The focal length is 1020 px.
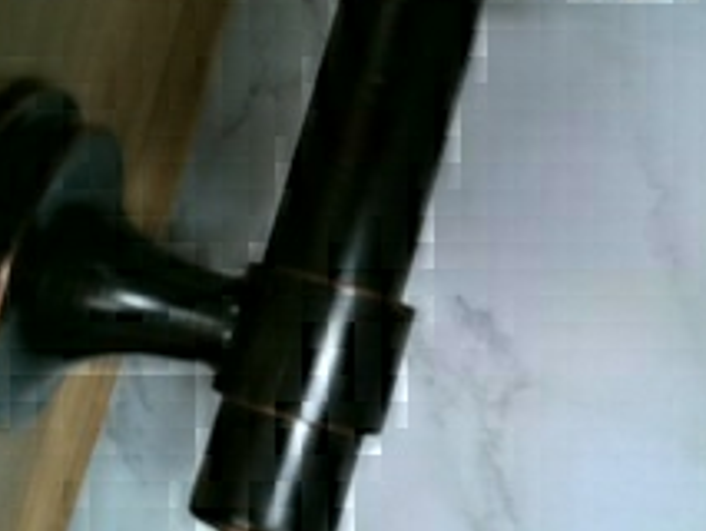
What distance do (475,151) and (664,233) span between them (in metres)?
0.049

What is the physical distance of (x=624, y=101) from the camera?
0.784 feet

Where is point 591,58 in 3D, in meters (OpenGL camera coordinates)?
(0.057, 0.049, -0.240)

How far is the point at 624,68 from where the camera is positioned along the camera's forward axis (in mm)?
240

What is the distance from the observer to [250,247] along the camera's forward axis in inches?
9.58

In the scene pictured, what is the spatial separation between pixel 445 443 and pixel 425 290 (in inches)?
1.38

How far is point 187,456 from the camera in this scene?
24.1 cm

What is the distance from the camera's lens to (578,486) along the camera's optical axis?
0.233 metres

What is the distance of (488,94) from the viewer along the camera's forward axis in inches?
9.46

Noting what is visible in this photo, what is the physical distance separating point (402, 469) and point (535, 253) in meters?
0.058

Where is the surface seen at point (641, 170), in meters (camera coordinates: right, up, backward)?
(0.068, 0.022, -0.238)

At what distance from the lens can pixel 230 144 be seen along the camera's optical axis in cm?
24.4

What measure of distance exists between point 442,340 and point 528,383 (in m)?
0.022

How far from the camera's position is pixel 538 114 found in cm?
24.0

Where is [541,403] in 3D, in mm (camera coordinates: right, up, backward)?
(44, -32, -235)

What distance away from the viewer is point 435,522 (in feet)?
0.764

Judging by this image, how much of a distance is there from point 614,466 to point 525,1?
0.111 m

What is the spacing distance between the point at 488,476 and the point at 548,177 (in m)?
0.071
